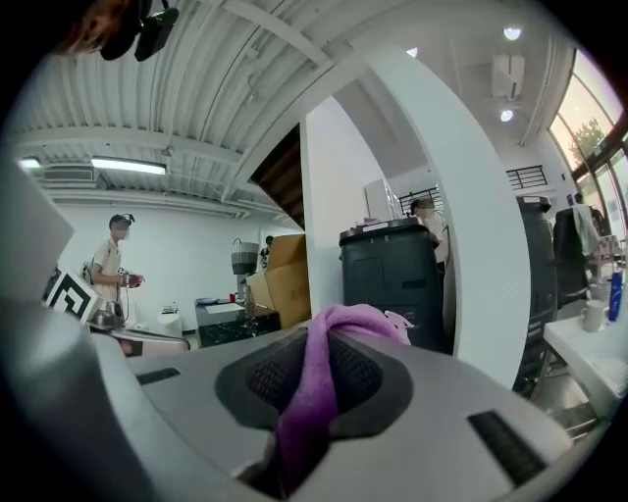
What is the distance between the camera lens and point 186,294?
7.810 ft

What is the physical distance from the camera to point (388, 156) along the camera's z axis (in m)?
3.196

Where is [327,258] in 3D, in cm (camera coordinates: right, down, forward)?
(8.3, 1.8, 109.6)

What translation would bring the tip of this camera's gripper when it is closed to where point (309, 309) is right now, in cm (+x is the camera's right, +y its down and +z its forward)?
(-4.7, 38.6, 106.6)

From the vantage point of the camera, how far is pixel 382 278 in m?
0.724

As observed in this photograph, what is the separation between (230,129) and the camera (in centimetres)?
142.9

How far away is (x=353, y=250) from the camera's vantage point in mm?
836

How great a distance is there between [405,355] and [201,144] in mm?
2716

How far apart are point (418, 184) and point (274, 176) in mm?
4387

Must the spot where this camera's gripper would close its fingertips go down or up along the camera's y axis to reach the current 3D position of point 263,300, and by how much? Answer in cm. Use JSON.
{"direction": "down", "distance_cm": 30.0}

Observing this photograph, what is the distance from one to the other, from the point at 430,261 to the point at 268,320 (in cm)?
100.8

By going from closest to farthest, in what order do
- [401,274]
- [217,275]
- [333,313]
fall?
[333,313], [401,274], [217,275]

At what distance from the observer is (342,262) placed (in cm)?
90.5

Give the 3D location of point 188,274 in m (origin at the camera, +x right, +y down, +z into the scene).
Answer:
(-2.626, 0.373, 2.488)

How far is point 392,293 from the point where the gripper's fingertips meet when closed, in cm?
71.4

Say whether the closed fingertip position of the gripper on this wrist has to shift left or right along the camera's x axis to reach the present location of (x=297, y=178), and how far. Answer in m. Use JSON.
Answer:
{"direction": "left", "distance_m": 0.295}

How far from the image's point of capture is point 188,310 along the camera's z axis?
2343 mm

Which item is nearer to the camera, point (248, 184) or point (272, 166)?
point (272, 166)

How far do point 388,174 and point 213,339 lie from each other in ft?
16.930

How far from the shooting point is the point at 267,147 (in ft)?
5.298

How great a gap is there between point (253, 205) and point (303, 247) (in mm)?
2599

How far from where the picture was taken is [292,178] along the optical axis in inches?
88.89

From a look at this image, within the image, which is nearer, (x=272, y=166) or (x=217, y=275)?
(x=272, y=166)

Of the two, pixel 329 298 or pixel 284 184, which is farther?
pixel 284 184

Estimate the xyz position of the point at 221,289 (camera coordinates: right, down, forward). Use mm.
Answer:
(-2100, 749, 2907)

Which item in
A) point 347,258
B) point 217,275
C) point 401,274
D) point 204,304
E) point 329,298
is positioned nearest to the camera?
point 401,274

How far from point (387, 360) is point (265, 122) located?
2.099m
